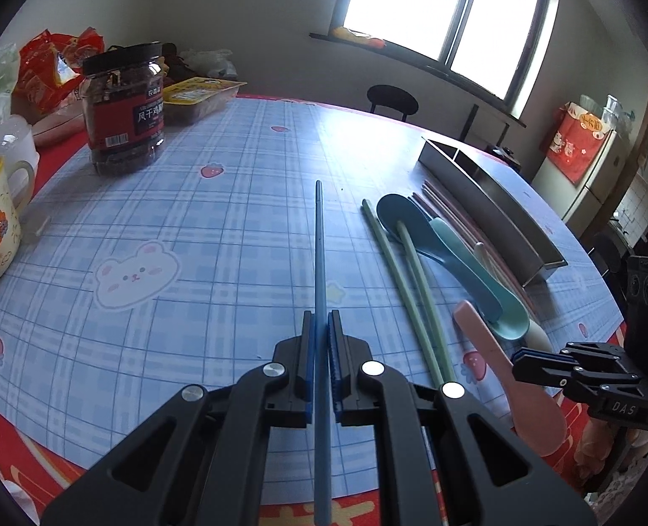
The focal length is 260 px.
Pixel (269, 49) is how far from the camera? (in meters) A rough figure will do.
0.86 m.
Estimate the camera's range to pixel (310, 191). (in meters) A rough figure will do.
It's about 0.25 m away.
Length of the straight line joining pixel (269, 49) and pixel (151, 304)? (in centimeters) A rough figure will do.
Somewhere around 124 cm.
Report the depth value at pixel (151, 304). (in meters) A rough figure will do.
0.13 m, roughly.
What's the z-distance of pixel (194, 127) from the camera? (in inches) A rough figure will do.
Estimated at 12 in.
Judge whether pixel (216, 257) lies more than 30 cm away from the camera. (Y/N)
N.
